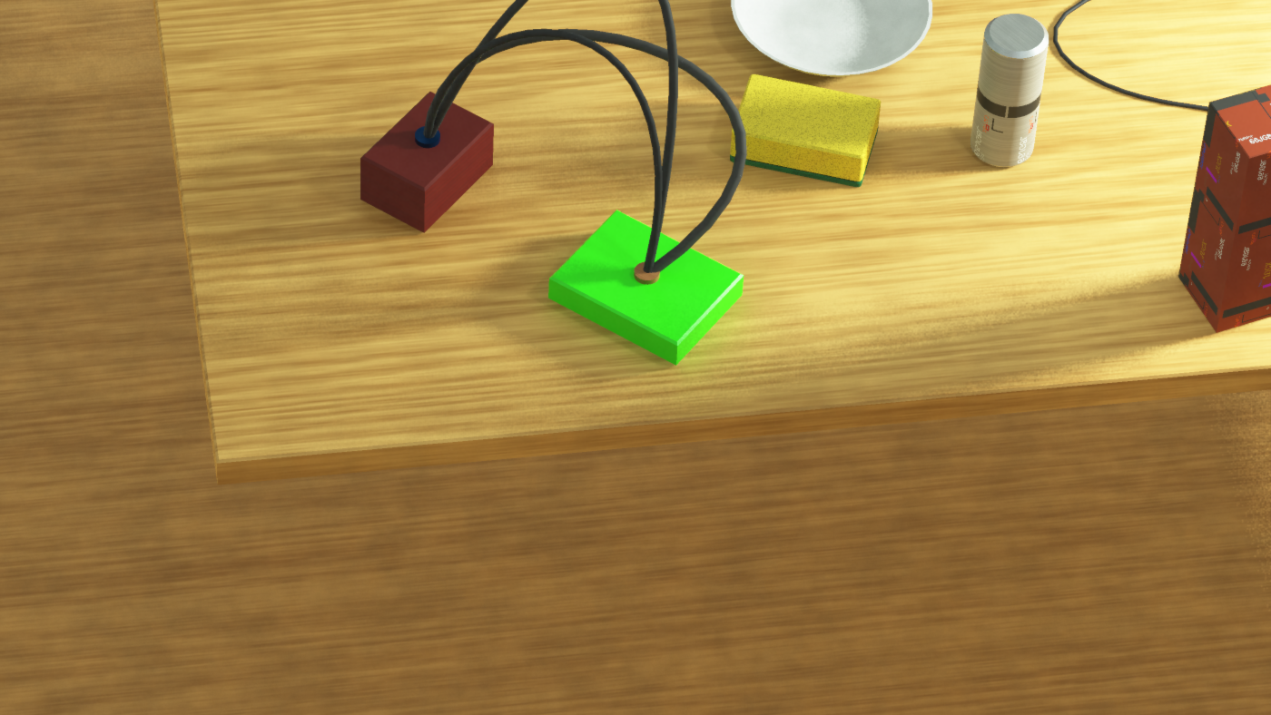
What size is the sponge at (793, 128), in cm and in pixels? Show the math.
Physical span ≈ 11.1 cm
Opposite edges: (741, 118), (872, 144)
Span in pixels = sqrt((872 - 741)^2 + (144 - 118)^2) = 134 px
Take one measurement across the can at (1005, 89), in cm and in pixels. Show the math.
Physical span ≈ 5.3 cm
Opposite edges: (977, 86), (1041, 94)
Span in pixels = sqrt((1041 - 977)^2 + (94 - 86)^2) = 64 px
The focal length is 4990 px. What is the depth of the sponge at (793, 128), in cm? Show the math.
Distance = focal length * physical span / span in pixels = 4990 * 11.1 / 134 = 413.4 cm
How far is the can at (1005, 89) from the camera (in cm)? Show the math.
Distance = focal length * physical span / span in pixels = 4990 * 5.3 / 64 = 413.2 cm
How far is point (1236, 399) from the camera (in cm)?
490.2
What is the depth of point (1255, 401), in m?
4.90
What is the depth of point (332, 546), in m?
4.73
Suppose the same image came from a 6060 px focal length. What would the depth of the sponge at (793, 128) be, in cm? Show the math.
Distance = focal length * physical span / span in pixels = 6060 * 11.1 / 134 = 502.0 cm
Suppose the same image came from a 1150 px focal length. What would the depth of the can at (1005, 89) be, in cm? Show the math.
Distance = focal length * physical span / span in pixels = 1150 * 5.3 / 64 = 95.2 cm
